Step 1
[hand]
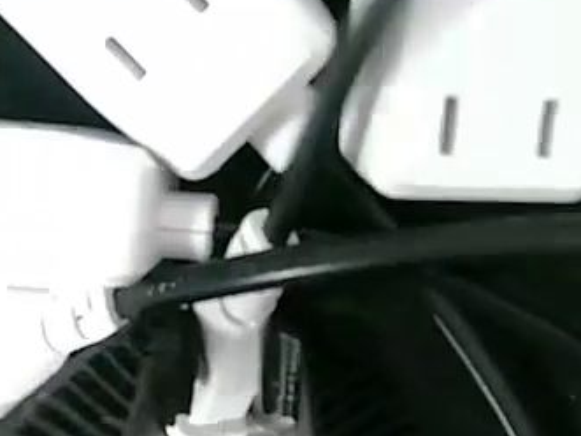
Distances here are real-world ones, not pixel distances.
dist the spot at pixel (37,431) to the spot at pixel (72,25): 5.0 centimeters.
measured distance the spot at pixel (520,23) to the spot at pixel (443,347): 5.8 centimeters.
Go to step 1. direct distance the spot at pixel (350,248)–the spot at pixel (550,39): 3.3 centimeters.
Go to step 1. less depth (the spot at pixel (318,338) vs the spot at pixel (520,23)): The spot at pixel (520,23).
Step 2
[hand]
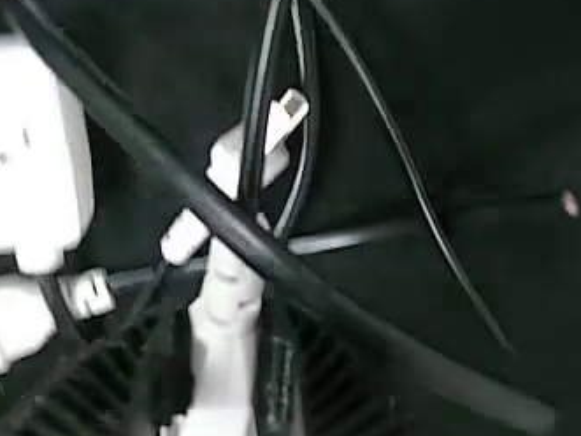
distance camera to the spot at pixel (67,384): 10.7 centimeters.
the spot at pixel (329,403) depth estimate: 10.6 centimeters.
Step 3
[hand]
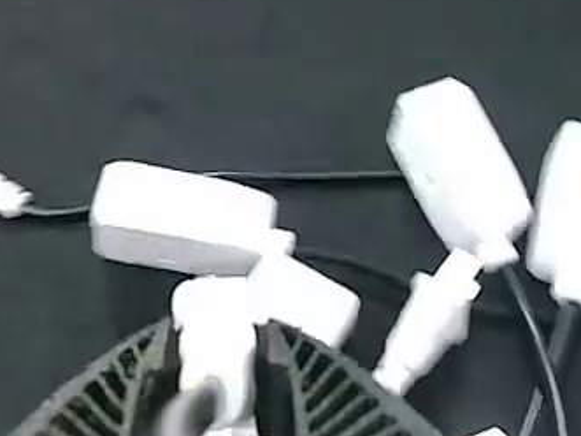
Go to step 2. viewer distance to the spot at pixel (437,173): 19.8 centimeters.
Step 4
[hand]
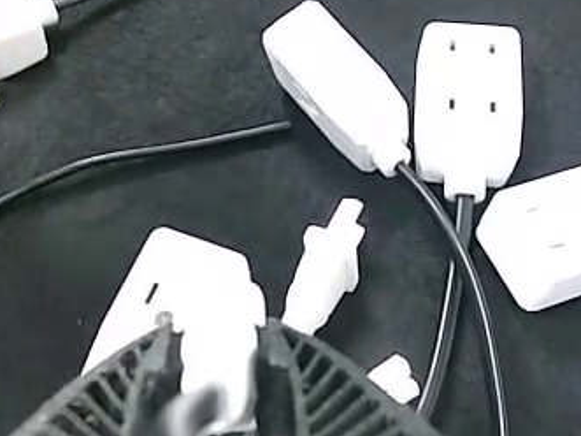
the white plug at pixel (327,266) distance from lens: 20.6 centimeters.
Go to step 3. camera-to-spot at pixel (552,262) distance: 23.6 centimeters.
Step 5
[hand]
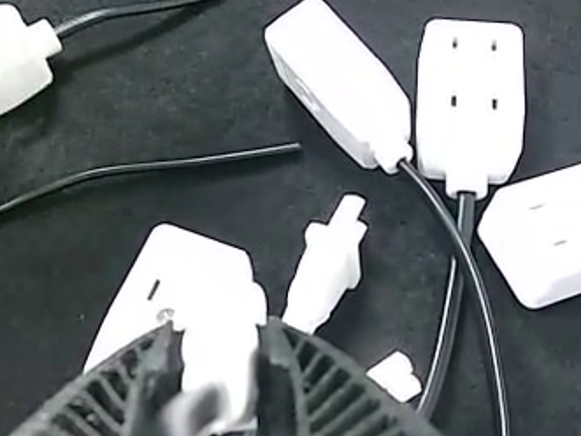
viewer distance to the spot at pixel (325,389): 11.1 centimeters.
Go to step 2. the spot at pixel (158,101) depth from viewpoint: 19.3 centimeters.
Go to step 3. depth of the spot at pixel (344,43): 28.7 centimeters.
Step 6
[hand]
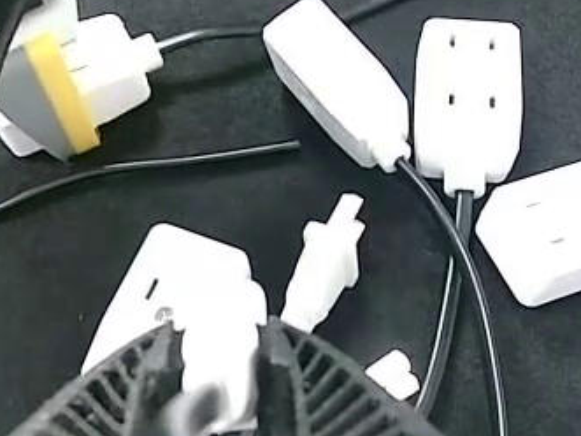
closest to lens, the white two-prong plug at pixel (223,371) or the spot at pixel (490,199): The white two-prong plug at pixel (223,371).
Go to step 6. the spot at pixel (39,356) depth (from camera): 22.0 centimeters.
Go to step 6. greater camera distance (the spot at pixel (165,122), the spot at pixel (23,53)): The spot at pixel (165,122).
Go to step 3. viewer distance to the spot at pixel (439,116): 24.1 centimeters.
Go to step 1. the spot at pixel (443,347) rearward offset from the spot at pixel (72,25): 3.0 centimeters.
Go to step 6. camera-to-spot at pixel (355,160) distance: 24.2 centimeters.
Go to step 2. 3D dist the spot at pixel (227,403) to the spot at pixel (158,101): 8.9 centimeters.
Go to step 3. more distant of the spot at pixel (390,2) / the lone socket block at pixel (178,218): The spot at pixel (390,2).
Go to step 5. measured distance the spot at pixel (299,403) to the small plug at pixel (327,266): 9.8 centimeters.
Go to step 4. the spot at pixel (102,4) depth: 27.8 centimeters.
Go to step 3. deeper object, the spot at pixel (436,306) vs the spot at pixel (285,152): The spot at pixel (285,152).
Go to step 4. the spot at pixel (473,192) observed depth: 22.8 centimeters.
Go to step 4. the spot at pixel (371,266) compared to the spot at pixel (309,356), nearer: The spot at pixel (309,356).
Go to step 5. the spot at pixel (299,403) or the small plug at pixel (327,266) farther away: The small plug at pixel (327,266).
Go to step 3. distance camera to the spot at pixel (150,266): 24.3 centimeters.
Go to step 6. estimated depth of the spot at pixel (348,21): 26.7 centimeters.
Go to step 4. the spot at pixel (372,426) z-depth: 10.6 centimeters.
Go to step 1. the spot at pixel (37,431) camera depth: 9.6 centimeters.
